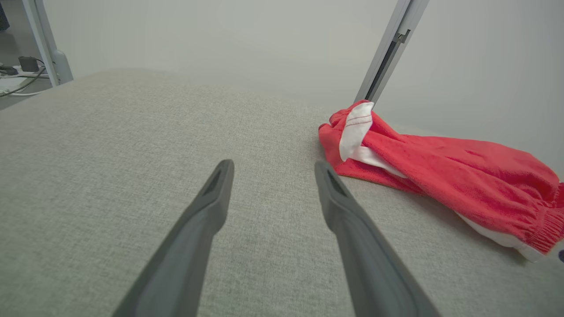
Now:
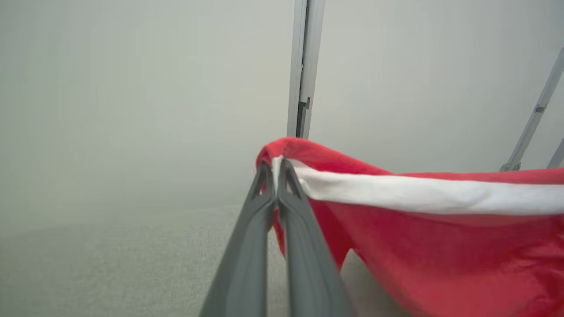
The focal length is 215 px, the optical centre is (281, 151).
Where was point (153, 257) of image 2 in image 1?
[246, 104]
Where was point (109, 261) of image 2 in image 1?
[212, 97]
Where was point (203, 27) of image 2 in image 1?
out of view
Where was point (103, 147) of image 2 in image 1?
[200, 34]
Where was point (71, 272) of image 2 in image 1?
[184, 94]
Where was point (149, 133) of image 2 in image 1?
[241, 31]
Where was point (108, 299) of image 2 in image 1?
[214, 113]
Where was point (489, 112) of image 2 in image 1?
out of view
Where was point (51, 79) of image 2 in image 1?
out of view
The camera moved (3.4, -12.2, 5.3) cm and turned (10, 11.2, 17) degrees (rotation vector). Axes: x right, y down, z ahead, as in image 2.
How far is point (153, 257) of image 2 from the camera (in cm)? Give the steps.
In image 1: (246, 104)
Lens distortion: small
Without the rotation = (246, 104) rotated by (-10, -11.2, -17) degrees = (195, 159)
Disparity in y = 159 − 257 = -98 px
Pixels from centre = 159 − 151 = 8 px
Depth = (focal length × move down − pixels from centre × move ahead) ÷ disparity = (215 × (-12.2) − 8 × 5.3) ÷ (-98) = (-2623 − 42.4) ÷ (-98) = -2665.4 ÷ (-98) = 27.2 cm
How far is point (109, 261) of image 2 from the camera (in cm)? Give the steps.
In image 1: (212, 97)
Lens distortion: too large to triangulate
Depth ≈ 25.5 cm
